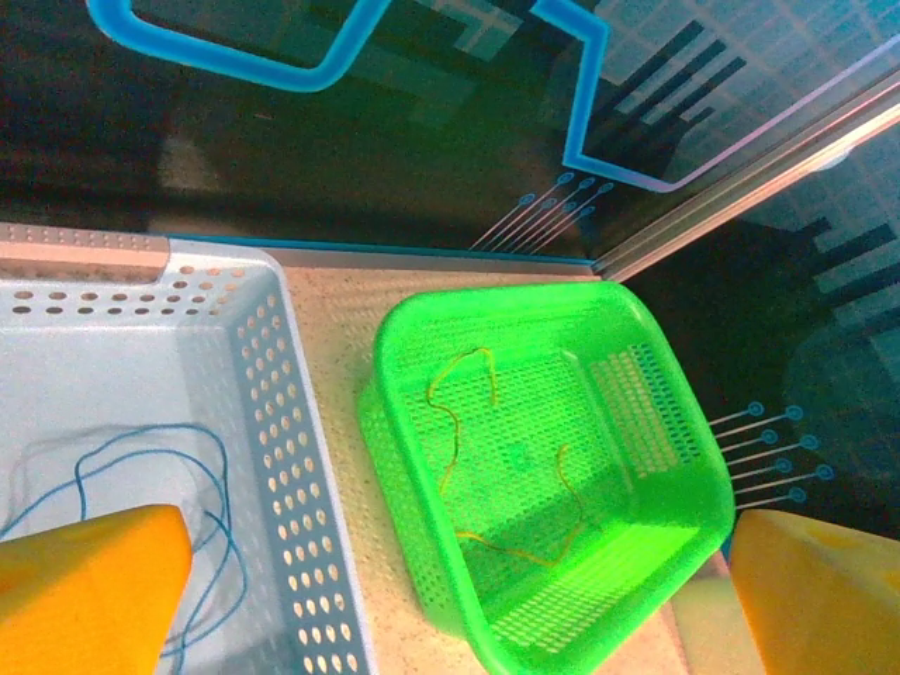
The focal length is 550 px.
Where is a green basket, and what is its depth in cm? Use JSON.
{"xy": [592, 383], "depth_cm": 62.0}
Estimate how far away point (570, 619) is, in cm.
38.2
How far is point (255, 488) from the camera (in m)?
0.35
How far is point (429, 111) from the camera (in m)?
0.39
